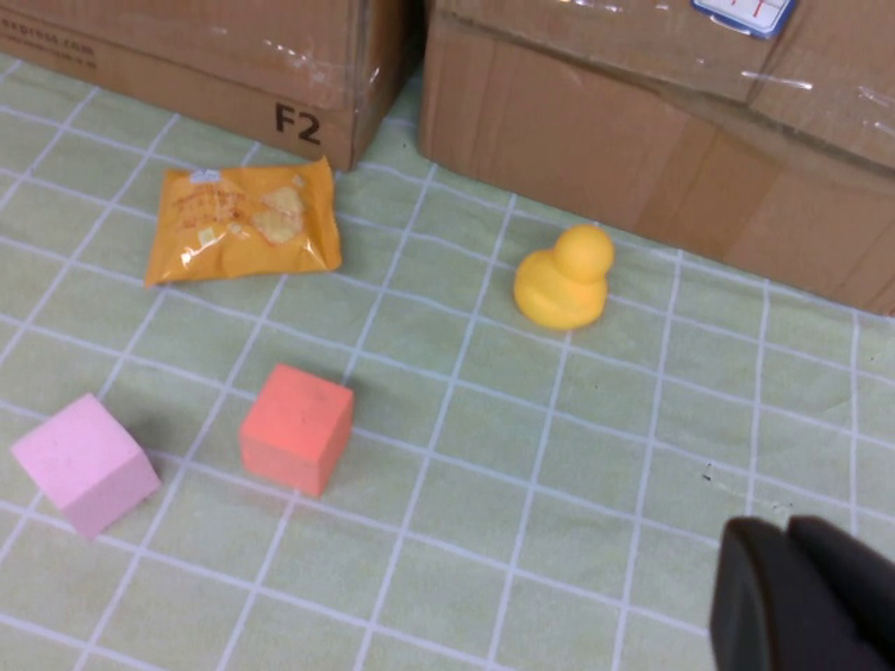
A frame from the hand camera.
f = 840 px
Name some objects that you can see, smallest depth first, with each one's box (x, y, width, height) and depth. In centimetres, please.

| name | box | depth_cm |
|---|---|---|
| pink cube | [13, 394, 148, 144] | 31.6 |
| red cube | [239, 365, 115, 133] | 33.6 |
| brown cardboard box | [438, 0, 457, 168] | 34.8 |
| orange snack packet | [144, 159, 197, 128] | 40.3 |
| yellow rubber duck | [515, 225, 99, 105] | 41.1 |
| brown cardboard box | [0, 0, 422, 169] | 41.8 |
| brown cardboard box | [421, 13, 474, 302] | 42.0 |

